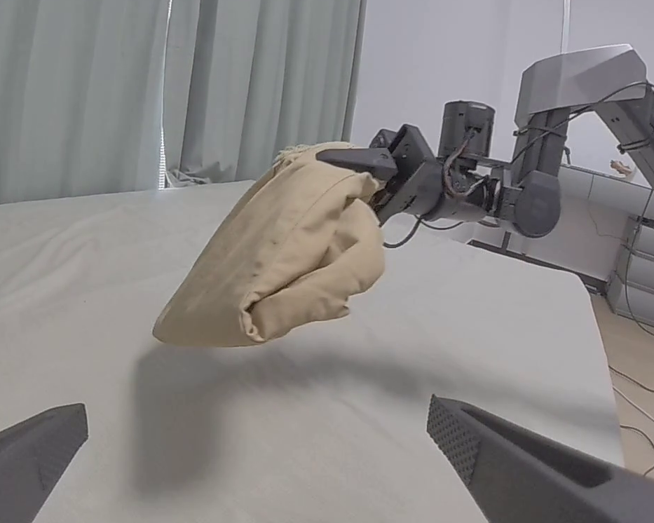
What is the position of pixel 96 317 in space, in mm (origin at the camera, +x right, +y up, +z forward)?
(-324, -88, 452)

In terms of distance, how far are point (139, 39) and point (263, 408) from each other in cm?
125.7

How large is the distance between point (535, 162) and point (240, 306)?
13.86 inches

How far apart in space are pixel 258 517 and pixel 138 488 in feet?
0.34

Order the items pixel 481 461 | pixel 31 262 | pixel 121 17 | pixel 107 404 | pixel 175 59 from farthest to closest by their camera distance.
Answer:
pixel 175 59
pixel 121 17
pixel 31 262
pixel 107 404
pixel 481 461

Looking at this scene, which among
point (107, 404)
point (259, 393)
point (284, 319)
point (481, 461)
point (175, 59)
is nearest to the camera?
point (481, 461)

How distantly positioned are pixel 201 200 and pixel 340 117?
1252 millimetres

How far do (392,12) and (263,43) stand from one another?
0.97m

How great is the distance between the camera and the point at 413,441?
389mm

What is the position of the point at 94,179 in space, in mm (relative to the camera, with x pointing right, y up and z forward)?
(-808, 283, 1082)

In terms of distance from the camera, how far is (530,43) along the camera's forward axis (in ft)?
7.15

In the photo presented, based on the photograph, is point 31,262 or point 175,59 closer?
point 31,262

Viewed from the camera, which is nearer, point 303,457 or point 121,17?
point 303,457

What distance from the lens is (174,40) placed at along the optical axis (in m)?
1.12

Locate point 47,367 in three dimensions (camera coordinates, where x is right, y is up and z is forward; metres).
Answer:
(-0.315, -0.132, 0.336)

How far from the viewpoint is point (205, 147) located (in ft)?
4.69

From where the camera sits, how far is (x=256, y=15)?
137.3 centimetres

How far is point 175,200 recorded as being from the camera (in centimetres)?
117.8

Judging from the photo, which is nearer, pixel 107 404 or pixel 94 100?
pixel 107 404

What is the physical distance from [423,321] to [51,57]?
4.031 feet

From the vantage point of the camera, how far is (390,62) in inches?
80.51

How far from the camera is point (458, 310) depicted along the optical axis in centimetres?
72.7

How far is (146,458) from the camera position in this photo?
28.5 centimetres
